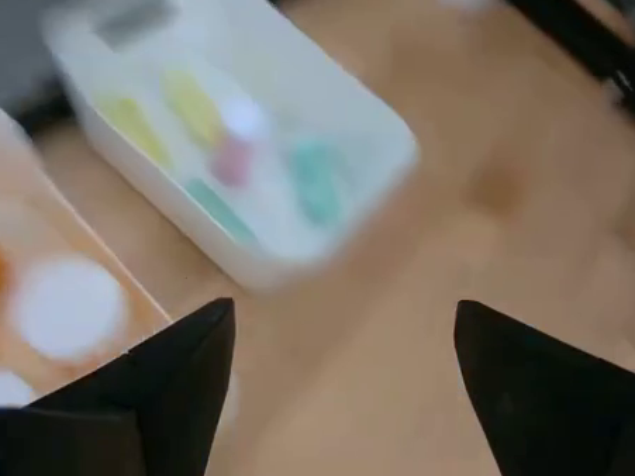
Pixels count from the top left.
In the comparison between point x=451, y=44 and point x=483, y=238, the closer to the camera is point x=483, y=238.
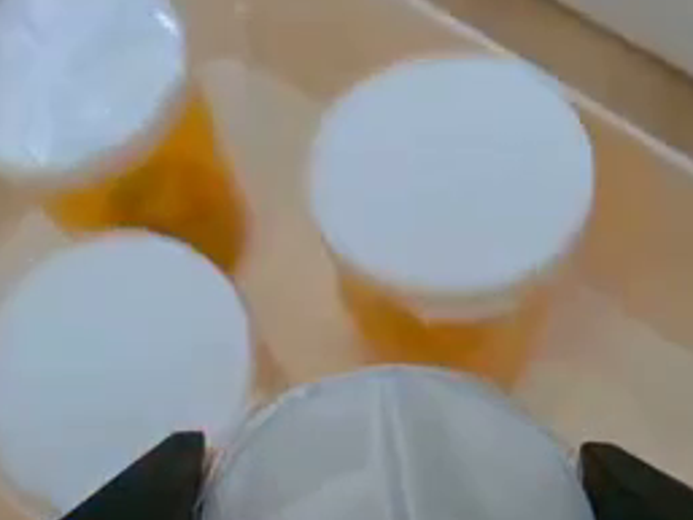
In the comparison between point x=521, y=14 and point x=613, y=381, the closer to the camera is point x=613, y=381.
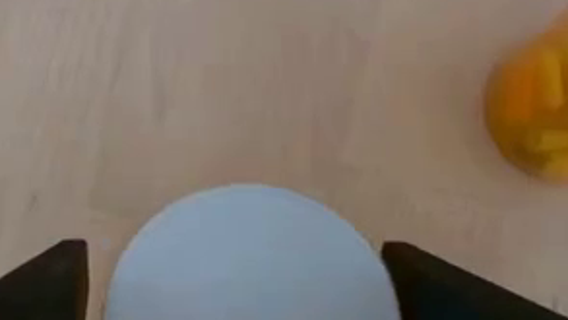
In the comparison between point x=553, y=107 and point x=367, y=86, the closer to the camera is point x=553, y=107.
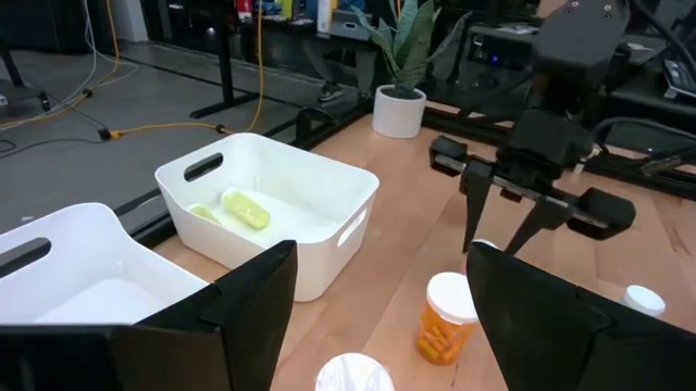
In the comparison between point x=300, y=15 and point x=469, y=38, the closer to the camera is point x=469, y=38.
